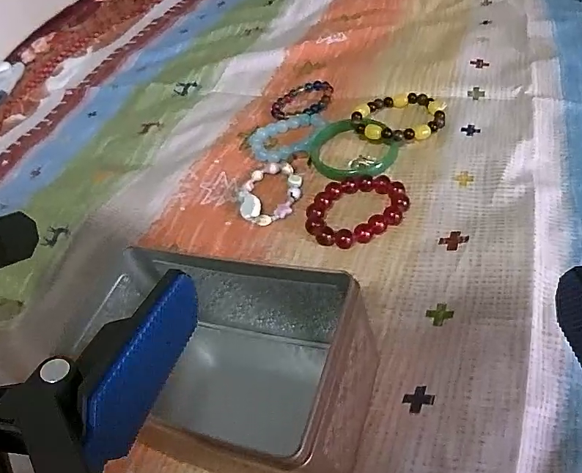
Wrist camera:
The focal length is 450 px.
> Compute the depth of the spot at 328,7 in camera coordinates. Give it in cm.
The spot at 328,7 sits about 59.1 cm away.
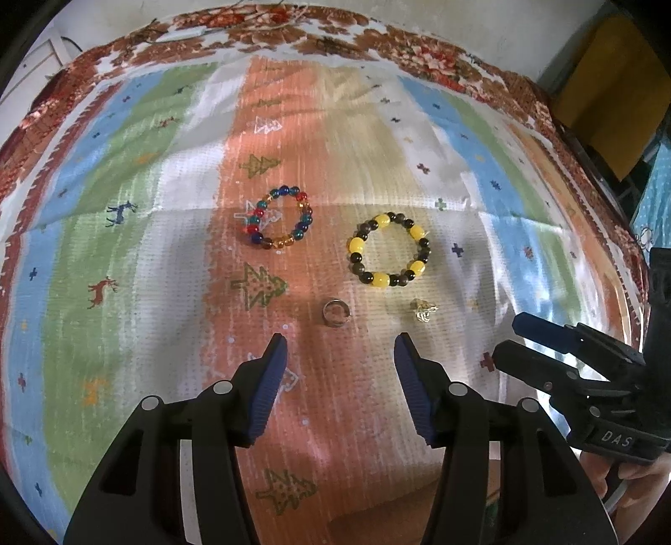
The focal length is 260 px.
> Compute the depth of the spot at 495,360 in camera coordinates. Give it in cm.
The spot at 495,360 sits about 11.9 cm away.
